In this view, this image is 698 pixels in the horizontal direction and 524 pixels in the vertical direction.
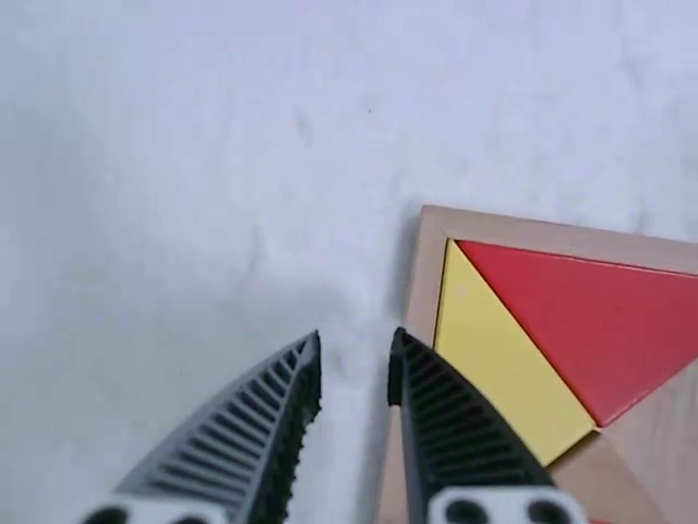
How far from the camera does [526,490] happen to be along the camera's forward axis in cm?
7.9

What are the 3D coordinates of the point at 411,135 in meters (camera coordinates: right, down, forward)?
(0.021, -0.043, 0.165)

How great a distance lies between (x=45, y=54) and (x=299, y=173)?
102 mm

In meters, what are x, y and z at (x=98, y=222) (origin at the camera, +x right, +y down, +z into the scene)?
(-0.084, -0.014, 0.166)

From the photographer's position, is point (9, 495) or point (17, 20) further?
point (17, 20)

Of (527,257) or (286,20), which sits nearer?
(527,257)

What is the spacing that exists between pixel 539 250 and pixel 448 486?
0.090 meters

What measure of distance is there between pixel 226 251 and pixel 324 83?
0.066 meters

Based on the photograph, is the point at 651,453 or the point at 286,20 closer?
the point at 651,453

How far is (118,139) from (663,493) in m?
0.206

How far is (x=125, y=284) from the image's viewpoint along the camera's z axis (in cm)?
16.3

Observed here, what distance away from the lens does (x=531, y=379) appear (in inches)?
5.69

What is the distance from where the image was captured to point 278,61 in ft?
0.562

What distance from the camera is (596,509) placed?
140mm

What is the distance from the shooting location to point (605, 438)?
0.143 m

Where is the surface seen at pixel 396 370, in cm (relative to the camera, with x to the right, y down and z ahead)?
(1.1, 2.5, 11.6)

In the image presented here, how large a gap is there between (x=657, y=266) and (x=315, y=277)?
0.340 feet

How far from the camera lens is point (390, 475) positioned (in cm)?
14.5

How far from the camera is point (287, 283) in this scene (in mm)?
161

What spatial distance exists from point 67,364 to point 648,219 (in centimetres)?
19.3

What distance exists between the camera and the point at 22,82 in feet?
0.573
